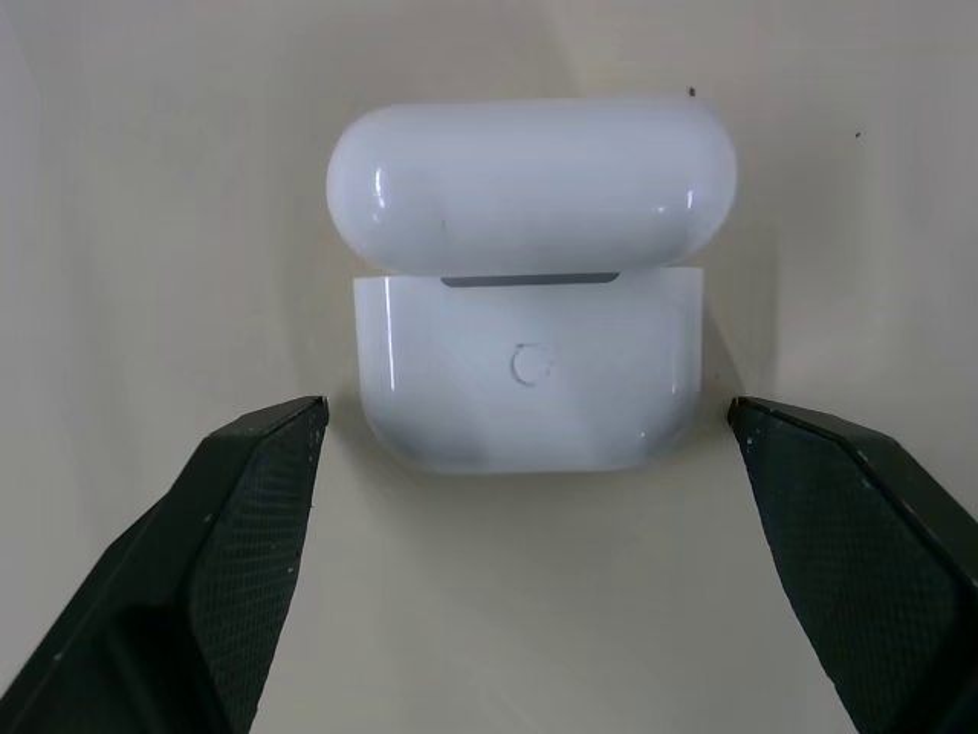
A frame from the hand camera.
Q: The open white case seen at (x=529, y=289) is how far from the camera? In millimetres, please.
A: ~87 millimetres
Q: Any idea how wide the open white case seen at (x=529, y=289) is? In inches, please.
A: ~2.1 inches
